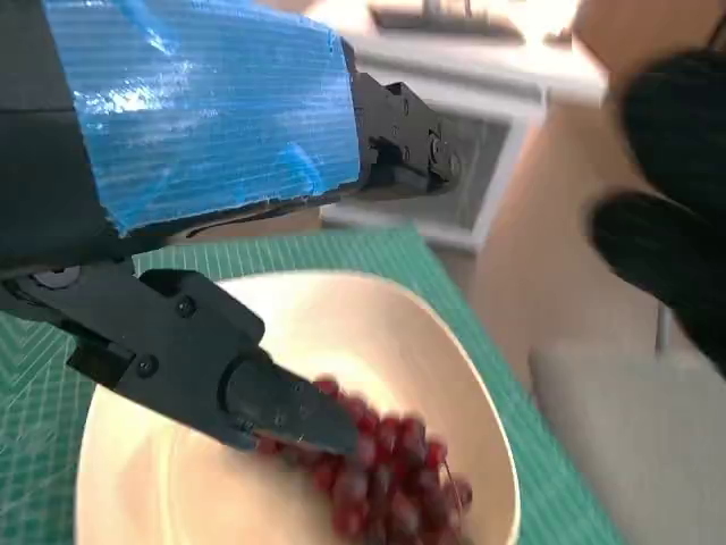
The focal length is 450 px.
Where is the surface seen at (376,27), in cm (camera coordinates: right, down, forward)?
(3.7, -61.8, 110.4)

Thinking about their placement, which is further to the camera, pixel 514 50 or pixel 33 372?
pixel 514 50

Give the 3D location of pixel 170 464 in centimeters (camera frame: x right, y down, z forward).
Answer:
(-11.7, 11.6, 27.0)

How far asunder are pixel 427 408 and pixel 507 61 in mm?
959

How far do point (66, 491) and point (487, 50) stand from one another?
45.31 inches

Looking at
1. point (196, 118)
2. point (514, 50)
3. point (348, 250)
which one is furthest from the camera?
point (514, 50)

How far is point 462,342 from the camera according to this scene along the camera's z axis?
390 mm

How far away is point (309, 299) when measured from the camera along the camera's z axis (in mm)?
349

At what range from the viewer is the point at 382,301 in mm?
352

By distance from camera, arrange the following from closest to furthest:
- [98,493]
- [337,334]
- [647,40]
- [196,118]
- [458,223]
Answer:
[196,118] → [98,493] → [337,334] → [458,223] → [647,40]

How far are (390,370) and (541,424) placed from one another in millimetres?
121

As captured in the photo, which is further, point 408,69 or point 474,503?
point 408,69

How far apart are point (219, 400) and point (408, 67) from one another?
1160 millimetres

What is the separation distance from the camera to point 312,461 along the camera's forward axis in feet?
0.87

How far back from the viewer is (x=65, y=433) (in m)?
0.28

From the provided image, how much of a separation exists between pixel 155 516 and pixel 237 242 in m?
0.27

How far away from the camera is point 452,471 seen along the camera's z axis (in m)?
0.28

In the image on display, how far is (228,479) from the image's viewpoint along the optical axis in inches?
10.76

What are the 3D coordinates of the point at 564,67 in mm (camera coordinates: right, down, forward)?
(466, -477, 1012)

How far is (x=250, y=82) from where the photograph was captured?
0.199 ft

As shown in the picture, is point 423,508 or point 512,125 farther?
point 512,125

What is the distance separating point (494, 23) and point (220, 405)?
4.476 feet

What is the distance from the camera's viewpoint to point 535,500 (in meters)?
0.29
